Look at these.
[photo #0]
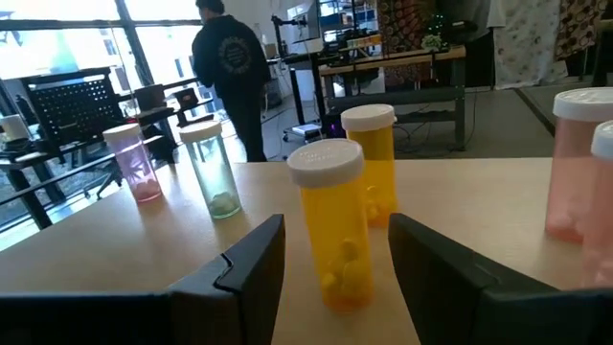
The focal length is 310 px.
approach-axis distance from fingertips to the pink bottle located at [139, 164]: 144mm
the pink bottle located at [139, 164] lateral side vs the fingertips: Left
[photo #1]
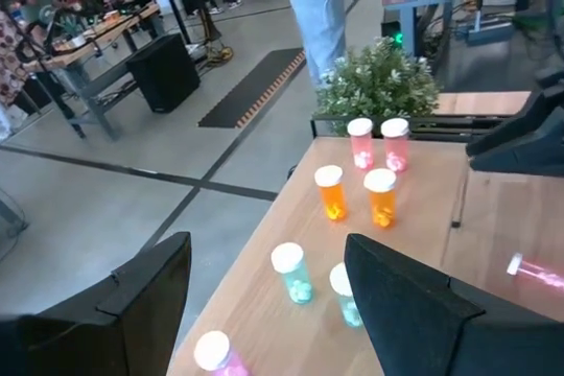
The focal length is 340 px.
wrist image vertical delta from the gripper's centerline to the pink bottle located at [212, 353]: 139mm down
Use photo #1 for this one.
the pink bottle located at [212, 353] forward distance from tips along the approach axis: 93mm
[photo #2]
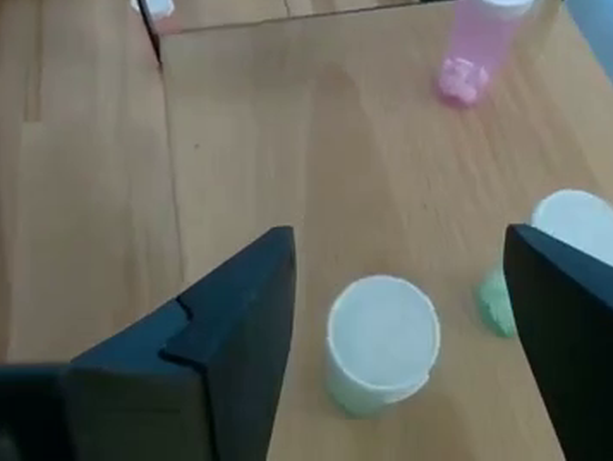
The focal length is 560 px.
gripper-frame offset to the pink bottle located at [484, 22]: 35mm right, 29mm up and 105mm forward
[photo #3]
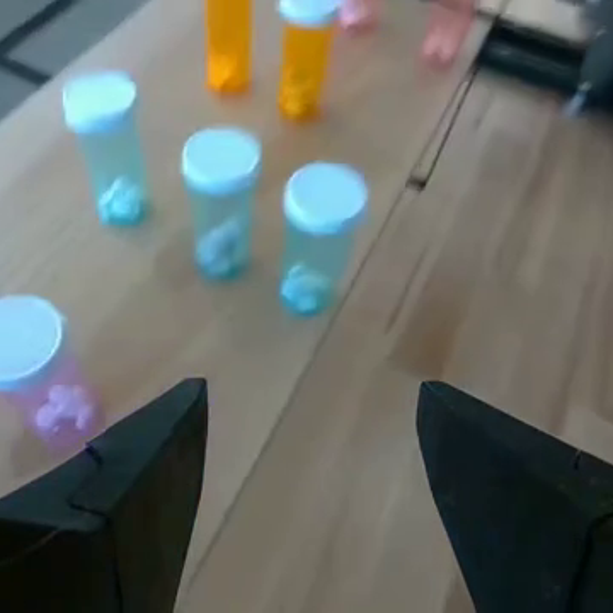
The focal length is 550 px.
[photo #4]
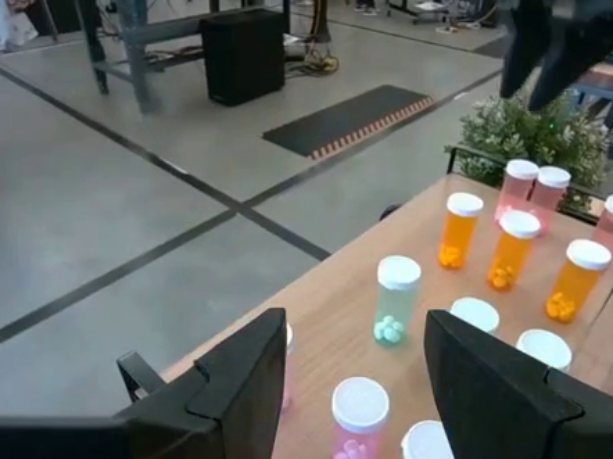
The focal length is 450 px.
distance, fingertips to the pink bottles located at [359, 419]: 105mm
